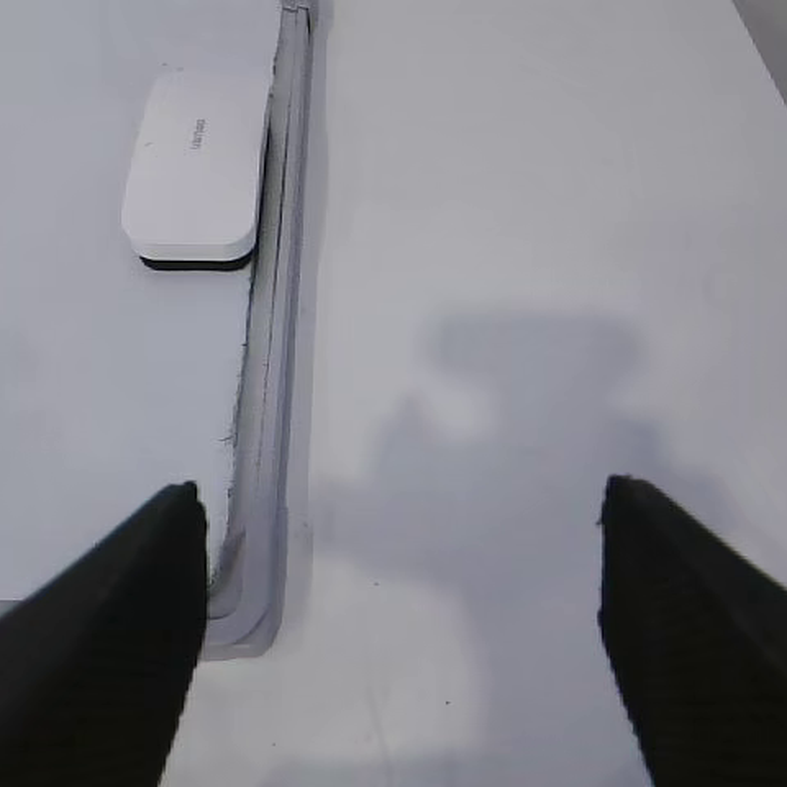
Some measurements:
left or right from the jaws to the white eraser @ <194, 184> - left
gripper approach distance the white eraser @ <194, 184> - 28.9 centimetres
